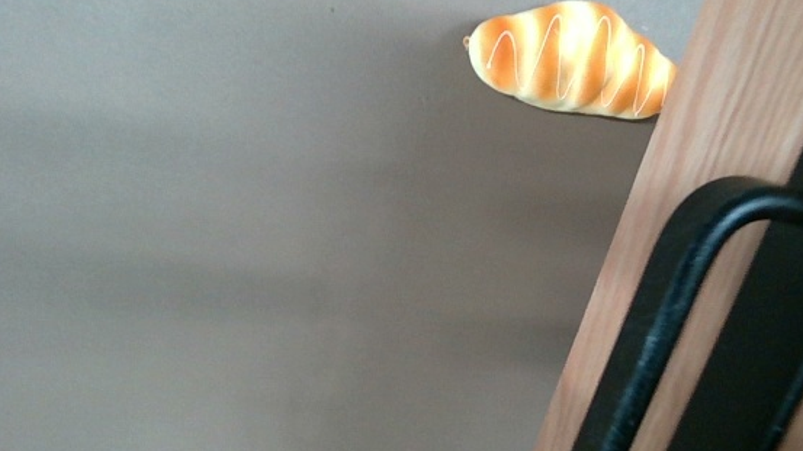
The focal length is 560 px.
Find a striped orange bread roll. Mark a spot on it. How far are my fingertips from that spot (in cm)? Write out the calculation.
Where the fingertips would meet: pixel (425, 439), depth ≈ 16.3 cm
Striped orange bread roll: pixel (565, 55), depth ≈ 31.8 cm
Forward = object depth - fingertip depth = 31.8 - 16.3 = 15.5 cm
Right of the fingertips ≈ 6.8 cm
Down from the fingertips ≈ -16.8 cm
Straight-line distance = sqrt(forward^2 + right^2 + down^2) = sqrt(15.5^2 + 6.8^2 + (-16.8)^2) = 23.8 cm
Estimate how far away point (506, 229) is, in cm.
38.1
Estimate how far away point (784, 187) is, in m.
0.115
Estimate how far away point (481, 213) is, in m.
0.375
